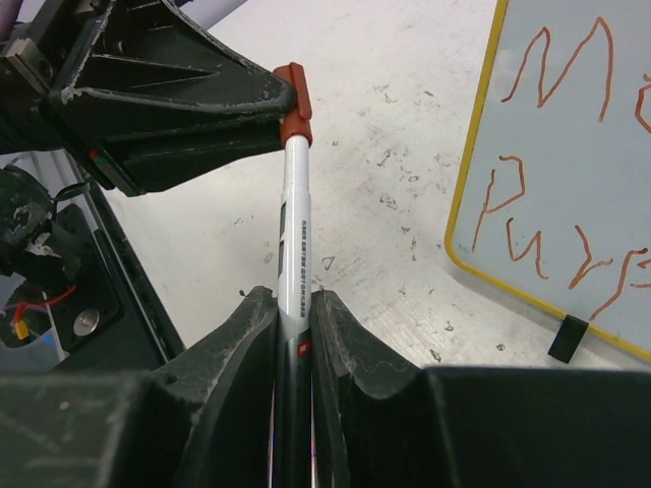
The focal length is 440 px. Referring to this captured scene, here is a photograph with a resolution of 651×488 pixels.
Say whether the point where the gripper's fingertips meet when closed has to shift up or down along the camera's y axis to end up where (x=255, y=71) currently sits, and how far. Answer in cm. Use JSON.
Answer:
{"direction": "up", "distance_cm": 8.3}

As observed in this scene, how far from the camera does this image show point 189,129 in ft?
0.534

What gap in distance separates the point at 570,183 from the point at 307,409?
21.6 cm

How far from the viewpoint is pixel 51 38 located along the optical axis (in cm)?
16.3

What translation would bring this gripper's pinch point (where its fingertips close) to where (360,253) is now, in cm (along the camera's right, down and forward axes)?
(4.1, -1.0, 23.9)

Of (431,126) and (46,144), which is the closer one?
(46,144)

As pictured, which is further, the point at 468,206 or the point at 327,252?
the point at 327,252

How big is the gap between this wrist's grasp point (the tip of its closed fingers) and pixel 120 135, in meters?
0.092

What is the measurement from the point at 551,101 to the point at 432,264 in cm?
15.6

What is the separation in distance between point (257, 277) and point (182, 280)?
8.2cm

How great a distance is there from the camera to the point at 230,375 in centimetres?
7.3

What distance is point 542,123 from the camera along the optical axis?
9.93 inches

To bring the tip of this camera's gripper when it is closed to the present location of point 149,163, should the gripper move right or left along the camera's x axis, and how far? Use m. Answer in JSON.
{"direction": "left", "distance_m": 0.063}

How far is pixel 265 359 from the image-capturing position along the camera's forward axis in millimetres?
100

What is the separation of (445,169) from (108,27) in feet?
1.013

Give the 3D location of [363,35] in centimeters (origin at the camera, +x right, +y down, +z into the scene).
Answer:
(4.7, -26.2, 55.4)

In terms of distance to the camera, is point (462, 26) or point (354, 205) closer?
point (354, 205)

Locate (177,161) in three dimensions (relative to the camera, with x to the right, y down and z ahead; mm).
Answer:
(-61, -34, 179)

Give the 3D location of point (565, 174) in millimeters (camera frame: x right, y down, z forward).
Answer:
(135, -39, 256)

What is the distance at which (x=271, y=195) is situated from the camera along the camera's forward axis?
455 mm

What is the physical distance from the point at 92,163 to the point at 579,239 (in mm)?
264

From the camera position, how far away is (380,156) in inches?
17.32

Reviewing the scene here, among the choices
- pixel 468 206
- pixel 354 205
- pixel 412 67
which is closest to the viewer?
pixel 468 206

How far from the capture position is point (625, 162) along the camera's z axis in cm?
23.3

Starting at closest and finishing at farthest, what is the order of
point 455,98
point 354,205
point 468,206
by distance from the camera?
point 468,206
point 354,205
point 455,98

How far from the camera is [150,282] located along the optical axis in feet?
1.449
